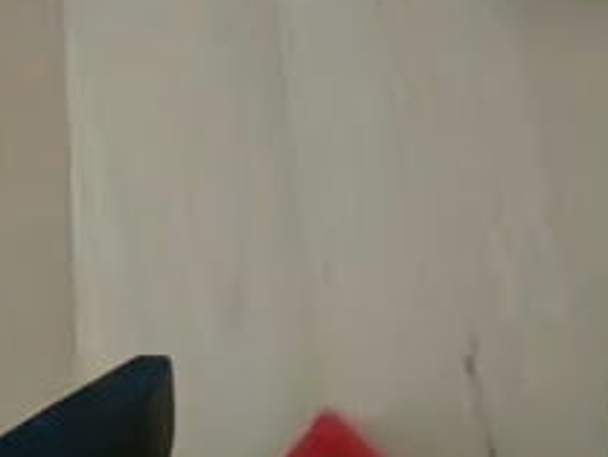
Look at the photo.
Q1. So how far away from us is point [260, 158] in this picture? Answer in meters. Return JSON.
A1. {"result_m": 0.187}

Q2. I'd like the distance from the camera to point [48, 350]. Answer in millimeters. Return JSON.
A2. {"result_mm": 183}

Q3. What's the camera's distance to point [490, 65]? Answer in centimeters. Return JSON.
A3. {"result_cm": 18.4}

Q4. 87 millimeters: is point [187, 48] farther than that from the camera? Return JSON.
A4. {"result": true}

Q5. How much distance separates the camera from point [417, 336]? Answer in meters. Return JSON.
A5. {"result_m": 0.170}

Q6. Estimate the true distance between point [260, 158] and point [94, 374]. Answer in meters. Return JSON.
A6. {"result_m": 0.053}

